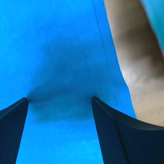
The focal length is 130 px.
Please report the distance between the fingertips and the cloth located at 23,41.
0.07m
